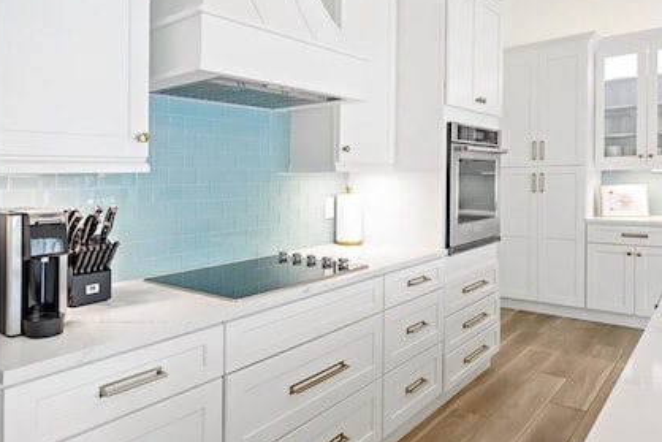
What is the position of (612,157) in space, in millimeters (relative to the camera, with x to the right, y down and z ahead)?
(2442, -557, 4974)

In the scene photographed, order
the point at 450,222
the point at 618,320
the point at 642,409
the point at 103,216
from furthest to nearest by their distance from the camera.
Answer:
the point at 618,320 > the point at 450,222 > the point at 103,216 > the point at 642,409

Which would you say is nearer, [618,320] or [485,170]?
[485,170]

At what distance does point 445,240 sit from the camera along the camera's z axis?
2966 millimetres

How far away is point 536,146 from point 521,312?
1.52 metres

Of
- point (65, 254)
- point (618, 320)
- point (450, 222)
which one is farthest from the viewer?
point (618, 320)

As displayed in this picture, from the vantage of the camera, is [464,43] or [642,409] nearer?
[642,409]

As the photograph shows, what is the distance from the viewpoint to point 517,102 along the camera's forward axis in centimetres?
514

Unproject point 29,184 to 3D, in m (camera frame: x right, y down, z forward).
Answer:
(-0.99, -0.12, 1.69)

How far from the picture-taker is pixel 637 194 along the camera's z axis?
5.01 metres

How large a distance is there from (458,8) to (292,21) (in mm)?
1336

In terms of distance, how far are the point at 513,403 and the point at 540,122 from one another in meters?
2.80

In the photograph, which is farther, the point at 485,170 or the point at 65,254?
the point at 485,170

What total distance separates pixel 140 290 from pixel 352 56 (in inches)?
48.9

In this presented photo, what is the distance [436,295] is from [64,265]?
1957 millimetres

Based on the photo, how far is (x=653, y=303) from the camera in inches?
181

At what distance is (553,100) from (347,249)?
3.02m

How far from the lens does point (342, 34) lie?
7.88 feet

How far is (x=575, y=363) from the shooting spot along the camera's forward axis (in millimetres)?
3867

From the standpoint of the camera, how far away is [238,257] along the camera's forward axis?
98.8 inches

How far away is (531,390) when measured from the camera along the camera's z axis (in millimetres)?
3356

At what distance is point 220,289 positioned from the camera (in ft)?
6.10

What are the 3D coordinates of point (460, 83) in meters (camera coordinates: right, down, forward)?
(0.70, -0.76, 3.04)
